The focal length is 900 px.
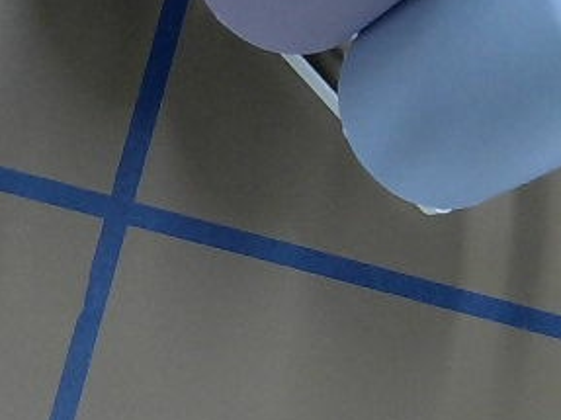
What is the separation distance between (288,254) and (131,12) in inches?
4.78

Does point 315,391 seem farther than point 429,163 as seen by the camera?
Yes

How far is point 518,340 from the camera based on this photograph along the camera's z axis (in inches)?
16.09

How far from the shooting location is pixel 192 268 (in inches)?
14.86

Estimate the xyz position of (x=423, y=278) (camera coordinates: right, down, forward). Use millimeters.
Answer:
(61, 30, 400)

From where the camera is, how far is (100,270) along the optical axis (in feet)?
1.210

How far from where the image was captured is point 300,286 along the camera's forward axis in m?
0.388

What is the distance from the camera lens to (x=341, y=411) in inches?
15.33

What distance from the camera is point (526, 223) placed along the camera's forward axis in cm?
41.2

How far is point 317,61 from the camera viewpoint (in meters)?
0.384

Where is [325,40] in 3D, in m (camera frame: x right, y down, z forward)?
(0.015, -0.059, 0.321)

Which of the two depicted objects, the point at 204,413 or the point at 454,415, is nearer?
the point at 204,413

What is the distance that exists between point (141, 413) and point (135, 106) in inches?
5.05

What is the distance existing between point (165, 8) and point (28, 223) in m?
0.107

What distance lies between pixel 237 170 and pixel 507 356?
0.143 metres

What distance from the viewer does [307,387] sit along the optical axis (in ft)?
1.268

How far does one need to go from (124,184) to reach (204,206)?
35mm

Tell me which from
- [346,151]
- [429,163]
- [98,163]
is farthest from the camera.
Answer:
[346,151]

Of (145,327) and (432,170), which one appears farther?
(145,327)

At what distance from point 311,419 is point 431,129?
5.93 inches

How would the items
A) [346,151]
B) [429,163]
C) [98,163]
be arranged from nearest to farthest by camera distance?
[429,163]
[98,163]
[346,151]

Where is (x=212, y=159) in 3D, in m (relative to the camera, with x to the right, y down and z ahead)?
(-0.029, -0.021, 0.382)

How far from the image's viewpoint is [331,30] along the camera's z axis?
312 millimetres
